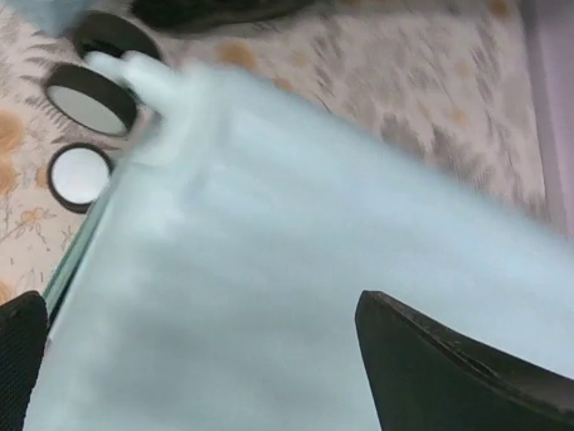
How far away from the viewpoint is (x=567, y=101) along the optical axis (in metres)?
0.687

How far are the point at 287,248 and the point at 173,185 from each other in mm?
63

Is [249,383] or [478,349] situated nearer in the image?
[478,349]

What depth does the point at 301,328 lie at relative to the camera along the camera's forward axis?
26.4 cm

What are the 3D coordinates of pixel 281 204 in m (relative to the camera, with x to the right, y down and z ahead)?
(-0.004, -0.005, 0.270)

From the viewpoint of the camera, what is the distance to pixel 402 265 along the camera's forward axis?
0.287m

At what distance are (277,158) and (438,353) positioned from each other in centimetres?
18.1

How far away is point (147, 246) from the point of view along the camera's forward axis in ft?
0.809

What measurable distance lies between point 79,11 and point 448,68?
0.410 m

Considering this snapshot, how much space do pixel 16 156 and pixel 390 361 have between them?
421 millimetres

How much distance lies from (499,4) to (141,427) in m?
0.665

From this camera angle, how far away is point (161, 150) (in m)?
0.259

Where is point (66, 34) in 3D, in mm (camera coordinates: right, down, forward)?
(-201, -165, 477)

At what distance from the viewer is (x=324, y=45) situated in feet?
1.952

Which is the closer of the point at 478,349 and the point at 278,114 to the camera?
the point at 478,349

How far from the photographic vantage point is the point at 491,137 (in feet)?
2.157

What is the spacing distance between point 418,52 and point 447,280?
0.413m

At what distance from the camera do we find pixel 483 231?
0.309 meters

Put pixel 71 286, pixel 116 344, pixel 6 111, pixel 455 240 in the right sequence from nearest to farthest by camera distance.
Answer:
pixel 116 344 < pixel 71 286 < pixel 455 240 < pixel 6 111

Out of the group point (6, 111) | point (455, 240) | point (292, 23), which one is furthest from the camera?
point (292, 23)

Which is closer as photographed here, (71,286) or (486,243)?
(71,286)

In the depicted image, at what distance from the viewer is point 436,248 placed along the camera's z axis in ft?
0.971

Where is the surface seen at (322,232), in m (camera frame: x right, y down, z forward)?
(0.016, 0.009, 0.275)
